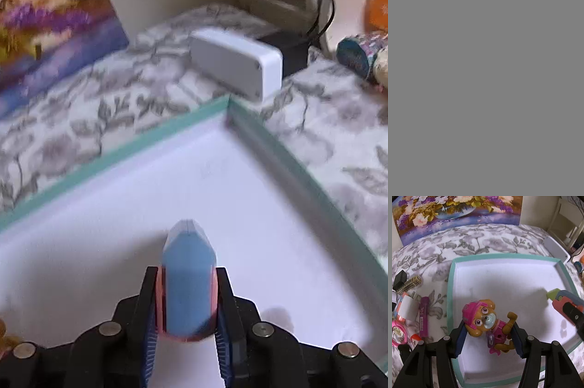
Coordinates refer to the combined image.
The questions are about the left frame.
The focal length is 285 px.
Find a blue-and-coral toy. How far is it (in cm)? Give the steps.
Pixel: (189, 286)
Opposite edges: (156, 280), (217, 280)
Span in the image = 217 - 156 = 61 px
Actual span ≈ 2.2 cm
Distance = focal length × actual span / span in the image = 285 × 2.2 / 61 = 10.3 cm
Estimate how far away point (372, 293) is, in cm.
13.7
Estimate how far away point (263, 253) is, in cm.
17.6
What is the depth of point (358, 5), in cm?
24.5
